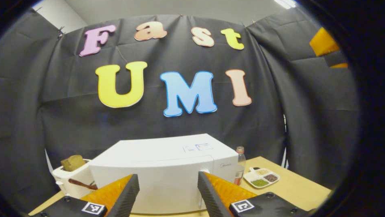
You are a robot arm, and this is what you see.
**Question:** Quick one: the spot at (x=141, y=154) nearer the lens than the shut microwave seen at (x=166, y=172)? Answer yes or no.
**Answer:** No

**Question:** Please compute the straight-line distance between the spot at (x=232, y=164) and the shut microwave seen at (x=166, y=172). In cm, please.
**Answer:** About 18.6 cm.

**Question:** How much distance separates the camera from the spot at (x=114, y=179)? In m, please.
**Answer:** I'd estimate 0.258 m.

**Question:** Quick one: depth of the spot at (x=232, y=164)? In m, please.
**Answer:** Roughly 0.328 m.

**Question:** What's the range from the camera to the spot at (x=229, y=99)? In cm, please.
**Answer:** Close to 90.9 cm.

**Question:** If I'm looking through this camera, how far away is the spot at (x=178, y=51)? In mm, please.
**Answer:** It's roughly 854 mm from the lens.

